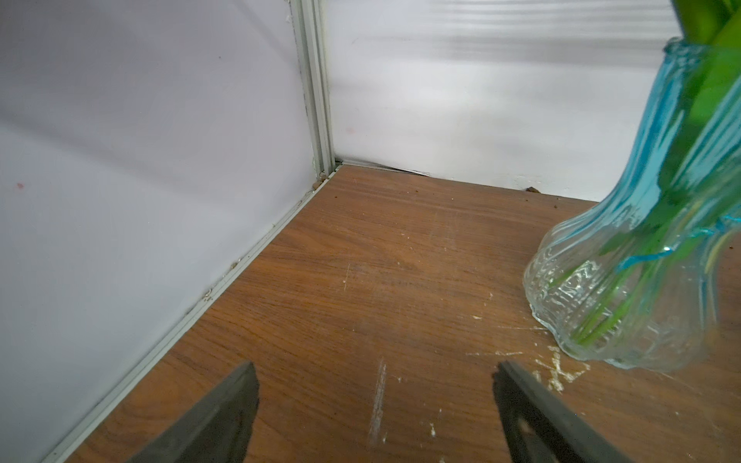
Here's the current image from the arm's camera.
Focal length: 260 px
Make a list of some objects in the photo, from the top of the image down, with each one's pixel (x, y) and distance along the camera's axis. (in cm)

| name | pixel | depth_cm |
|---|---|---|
| green plant stem | [649, 271] | 16.2 |
| green plant stem | [594, 318] | 18.4 |

